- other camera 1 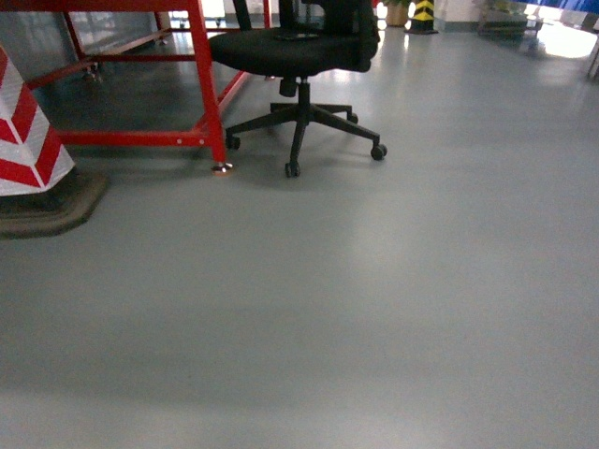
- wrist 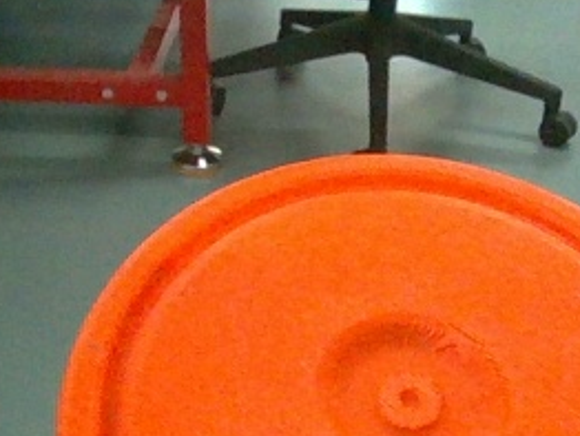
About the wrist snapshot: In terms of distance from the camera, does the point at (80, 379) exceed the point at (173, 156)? No
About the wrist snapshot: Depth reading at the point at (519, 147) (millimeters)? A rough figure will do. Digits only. 1527
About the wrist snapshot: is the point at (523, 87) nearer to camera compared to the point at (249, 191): No
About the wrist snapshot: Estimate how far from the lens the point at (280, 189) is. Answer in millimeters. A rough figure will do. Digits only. 70
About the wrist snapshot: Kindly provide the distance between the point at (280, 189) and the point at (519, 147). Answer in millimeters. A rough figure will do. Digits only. 1512
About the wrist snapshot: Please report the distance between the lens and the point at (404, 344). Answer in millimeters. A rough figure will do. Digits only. 65
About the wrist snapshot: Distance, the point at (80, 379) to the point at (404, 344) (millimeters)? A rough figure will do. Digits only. 24
